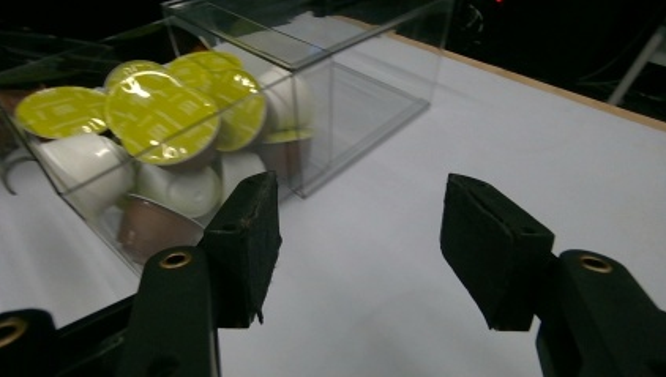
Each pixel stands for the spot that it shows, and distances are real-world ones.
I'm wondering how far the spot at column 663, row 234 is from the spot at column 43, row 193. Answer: 0.480m
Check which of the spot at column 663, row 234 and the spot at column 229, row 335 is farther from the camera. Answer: the spot at column 663, row 234
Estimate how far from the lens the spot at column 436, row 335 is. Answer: 0.200m
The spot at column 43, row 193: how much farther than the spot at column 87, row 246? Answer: 0.036m
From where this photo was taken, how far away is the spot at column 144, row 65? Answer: 0.236m
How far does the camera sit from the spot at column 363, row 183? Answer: 0.286m
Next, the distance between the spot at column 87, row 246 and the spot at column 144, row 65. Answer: 0.134m
